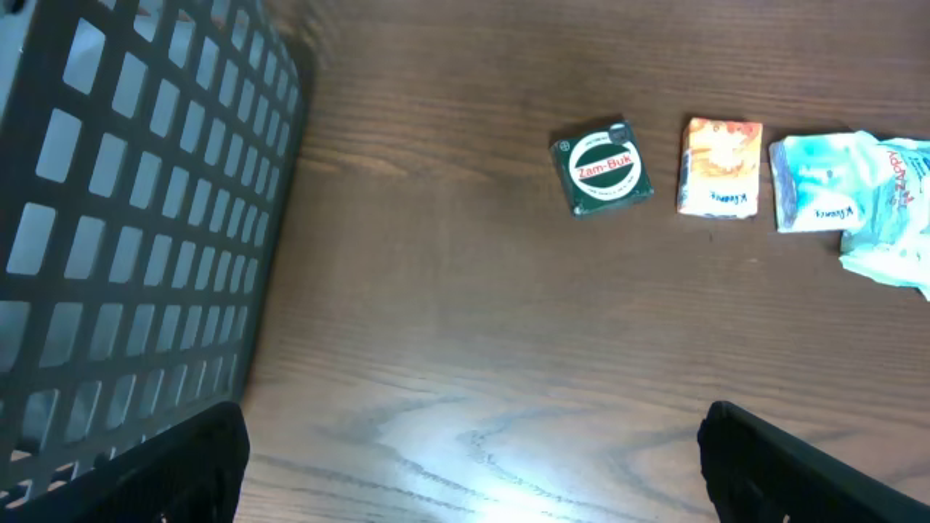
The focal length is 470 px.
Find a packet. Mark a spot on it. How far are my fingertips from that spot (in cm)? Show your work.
Where the fingertips would meet: pixel (463, 429), depth: about 9.5 cm
Packet: pixel (718, 183), depth: about 36.2 cm
Ahead = object depth - fingertip depth = 36.2 - 9.5 = 26.7 cm
Right of the fingertips: about 19.4 cm
Down from the fingertips: about -9.5 cm
Straight-line distance = sqrt(ahead^2 + right^2 + down^2) = sqrt(26.7^2 + 19.4^2 + (-9.5)^2) = 34.3 cm
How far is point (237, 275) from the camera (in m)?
0.330
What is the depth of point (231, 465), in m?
0.094
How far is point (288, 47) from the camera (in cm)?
43.0
